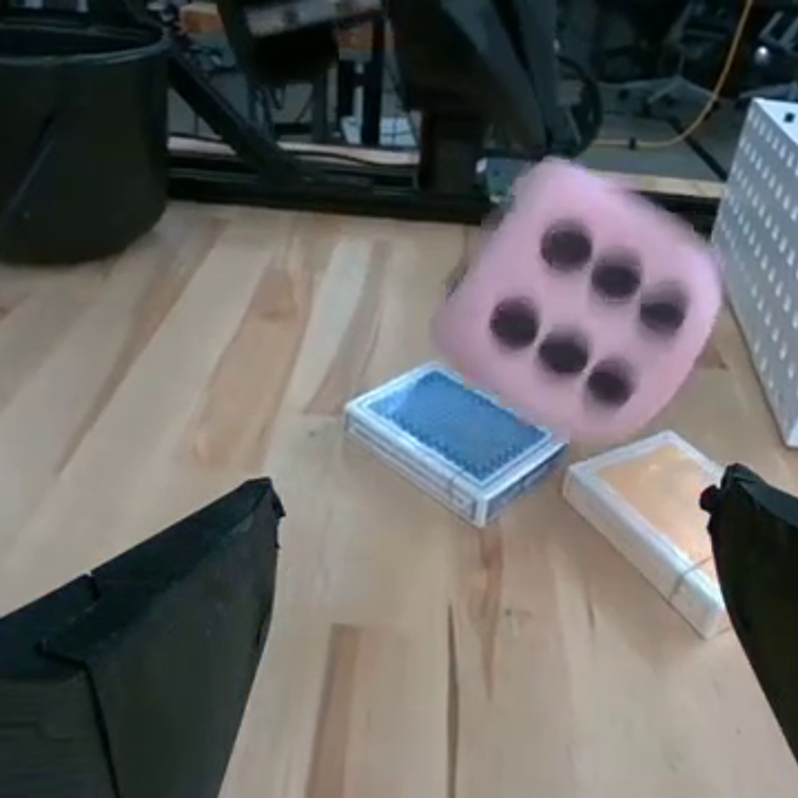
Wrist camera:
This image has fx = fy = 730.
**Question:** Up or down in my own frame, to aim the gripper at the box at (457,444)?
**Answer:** Shift down.

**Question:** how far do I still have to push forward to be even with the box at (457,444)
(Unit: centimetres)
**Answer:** Something like 21.1 cm.

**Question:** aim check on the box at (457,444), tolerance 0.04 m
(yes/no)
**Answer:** No.

